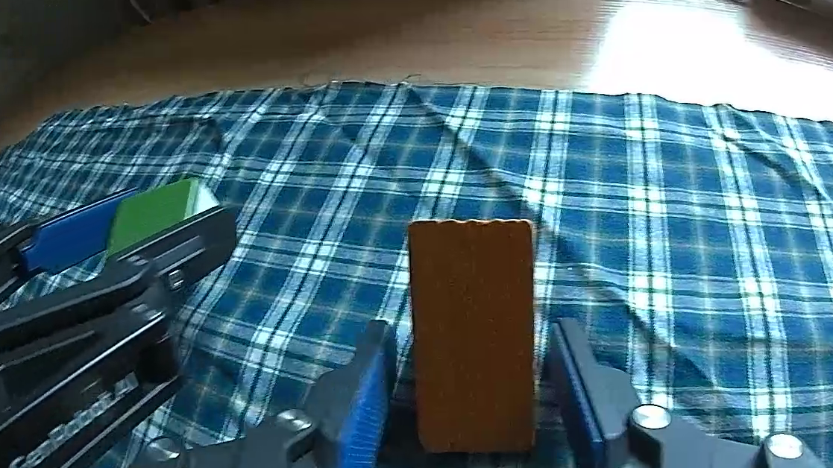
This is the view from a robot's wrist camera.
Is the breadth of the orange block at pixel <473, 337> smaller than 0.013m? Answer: no
